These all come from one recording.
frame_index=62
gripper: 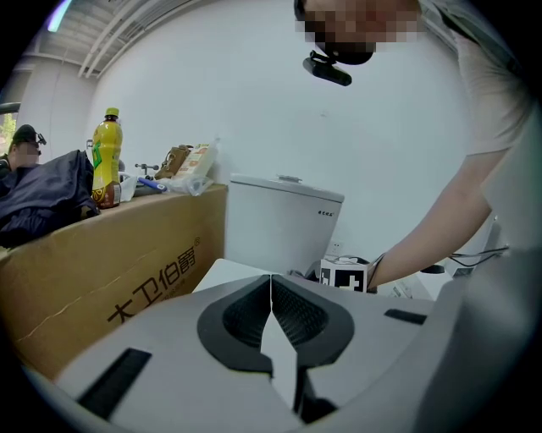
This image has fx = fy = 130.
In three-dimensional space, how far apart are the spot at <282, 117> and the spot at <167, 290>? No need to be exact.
79 cm
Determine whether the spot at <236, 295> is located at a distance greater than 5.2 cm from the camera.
yes
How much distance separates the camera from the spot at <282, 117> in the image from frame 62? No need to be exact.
49 cm
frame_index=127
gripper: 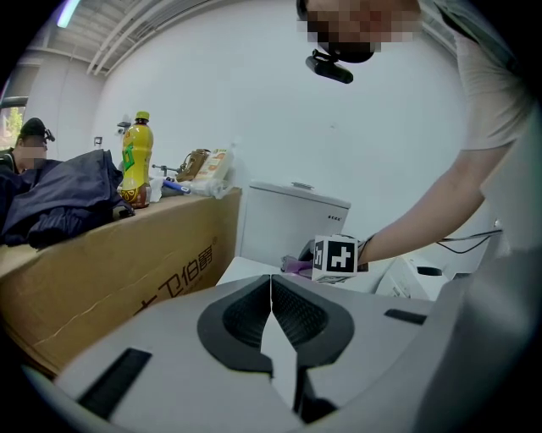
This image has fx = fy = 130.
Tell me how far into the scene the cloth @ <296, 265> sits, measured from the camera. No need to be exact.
35 cm
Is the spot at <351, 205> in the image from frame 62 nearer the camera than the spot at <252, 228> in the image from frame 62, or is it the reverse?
the spot at <252, 228> in the image from frame 62
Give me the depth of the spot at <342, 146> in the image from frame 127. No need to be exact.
53 cm
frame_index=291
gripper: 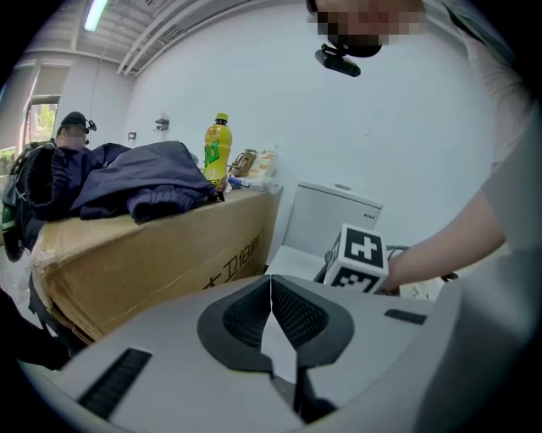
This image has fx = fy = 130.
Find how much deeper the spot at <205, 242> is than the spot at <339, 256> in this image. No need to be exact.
10 cm
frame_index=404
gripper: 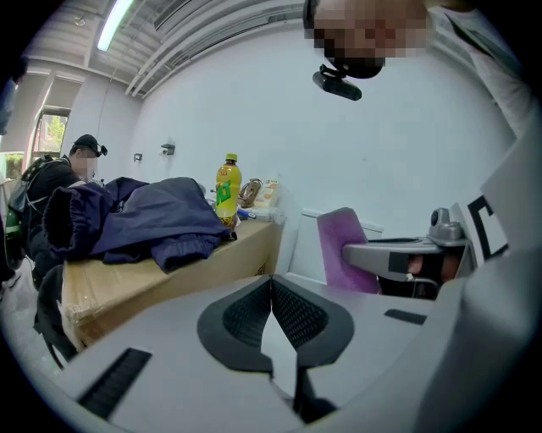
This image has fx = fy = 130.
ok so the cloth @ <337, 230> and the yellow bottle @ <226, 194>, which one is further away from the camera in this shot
the yellow bottle
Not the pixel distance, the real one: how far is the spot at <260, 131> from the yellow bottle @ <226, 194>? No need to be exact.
70 cm
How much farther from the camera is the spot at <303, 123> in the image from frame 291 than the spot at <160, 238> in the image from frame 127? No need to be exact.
38 cm
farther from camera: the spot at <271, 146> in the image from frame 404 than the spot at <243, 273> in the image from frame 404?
yes
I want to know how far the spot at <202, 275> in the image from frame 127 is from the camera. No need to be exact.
42 cm
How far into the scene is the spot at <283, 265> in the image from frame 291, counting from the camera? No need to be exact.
44 cm
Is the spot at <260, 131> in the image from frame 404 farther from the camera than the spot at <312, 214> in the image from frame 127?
yes
